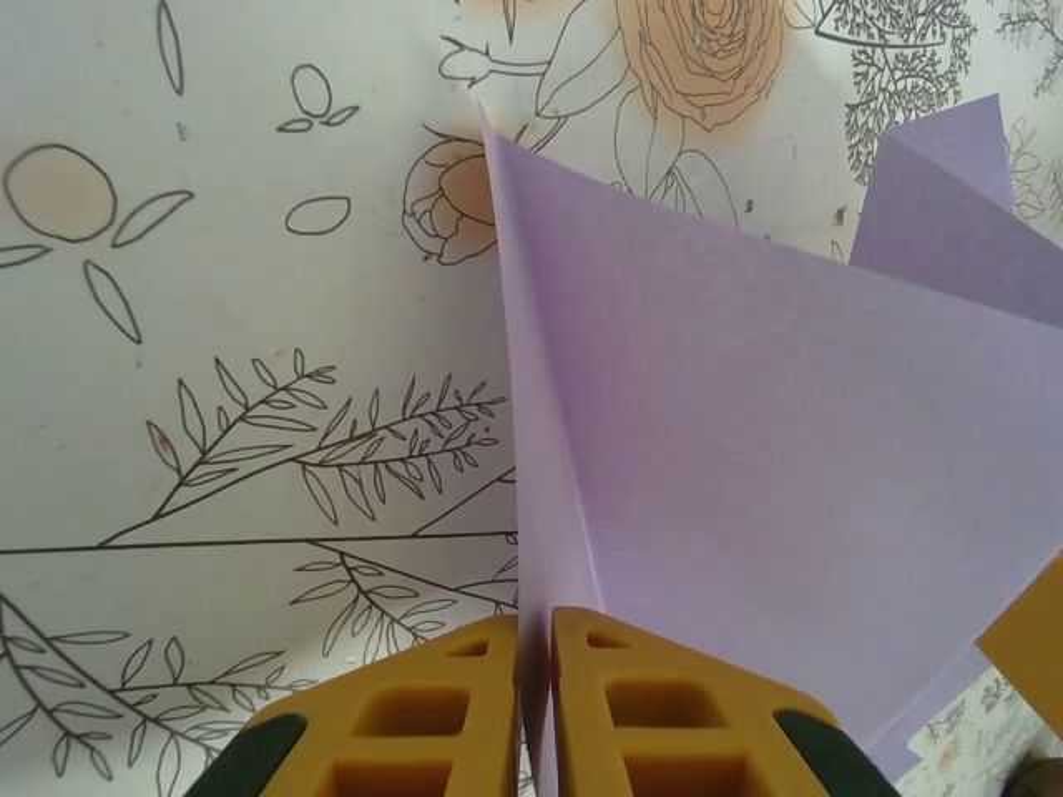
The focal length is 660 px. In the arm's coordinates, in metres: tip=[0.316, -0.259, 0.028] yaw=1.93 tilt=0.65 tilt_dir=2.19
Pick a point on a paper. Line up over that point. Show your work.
Paper: pixel (809, 455)
Where the gripper would land: (469, 584)
Gap right in the picture ≈ 0.040 m
Gap up in the picture ≈ 0.024 m
Picture right, in the arm's axes = (cos(yaw), sin(yaw)) = (cos(1.93), sin(1.93)) = (-0.352, 0.936)
Picture up, in the arm's axes = (-sin(yaw), cos(yaw)) = (-0.936, -0.352)
Move = gap right * picture right + gap up * picture up = 0.040 * (-0.352, 0.936) + 0.024 * (-0.936, -0.352) = (-0.037, 0.029) m
New position = tip + move = (0.316, -0.259) + (-0.037, 0.029) = (0.279, -0.230) m
Length of the move = sqrt((-0.037)^2 + 0.029^2) = 0.047 m
Lined up before the move (within 0.02 m)? 0.047 >= 0.02, so no
